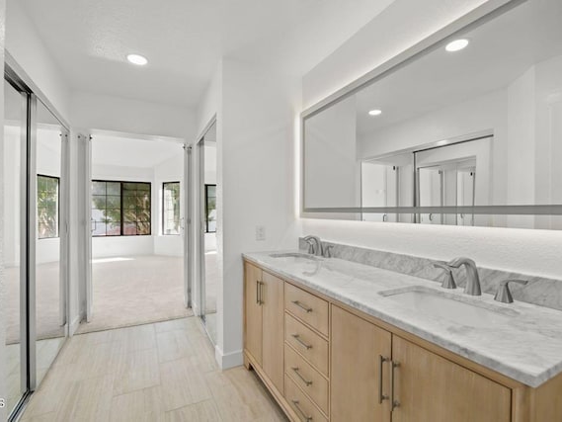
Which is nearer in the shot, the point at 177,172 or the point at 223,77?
the point at 223,77

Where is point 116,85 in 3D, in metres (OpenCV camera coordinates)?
(-1.65, -1.25, 2.92)

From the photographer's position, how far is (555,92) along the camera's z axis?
1111 mm

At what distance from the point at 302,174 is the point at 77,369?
2420 mm

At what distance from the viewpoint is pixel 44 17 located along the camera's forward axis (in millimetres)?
1884

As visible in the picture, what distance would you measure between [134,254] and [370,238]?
25.2ft

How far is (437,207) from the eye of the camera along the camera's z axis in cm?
155

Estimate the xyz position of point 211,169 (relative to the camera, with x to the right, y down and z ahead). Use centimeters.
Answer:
(-78, -47, 329)

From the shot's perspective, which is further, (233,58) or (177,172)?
(177,172)

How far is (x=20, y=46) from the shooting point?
1.74 m

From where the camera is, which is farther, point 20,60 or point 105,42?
point 105,42

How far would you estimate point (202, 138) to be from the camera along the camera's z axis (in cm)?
327

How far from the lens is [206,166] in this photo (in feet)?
11.0

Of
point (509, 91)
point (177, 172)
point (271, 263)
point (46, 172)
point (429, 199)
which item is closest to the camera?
point (509, 91)

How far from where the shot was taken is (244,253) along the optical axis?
2405mm

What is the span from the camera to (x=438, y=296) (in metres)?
1.35

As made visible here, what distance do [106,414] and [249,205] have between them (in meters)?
1.66

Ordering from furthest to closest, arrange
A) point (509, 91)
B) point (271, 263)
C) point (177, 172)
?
point (177, 172) > point (271, 263) > point (509, 91)

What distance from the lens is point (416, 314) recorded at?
39.4 inches

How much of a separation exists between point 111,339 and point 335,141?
110 inches

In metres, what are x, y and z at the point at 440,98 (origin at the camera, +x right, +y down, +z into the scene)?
(0.82, -0.58, 1.53)

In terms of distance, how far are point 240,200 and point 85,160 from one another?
1965 mm

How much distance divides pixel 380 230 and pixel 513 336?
113cm
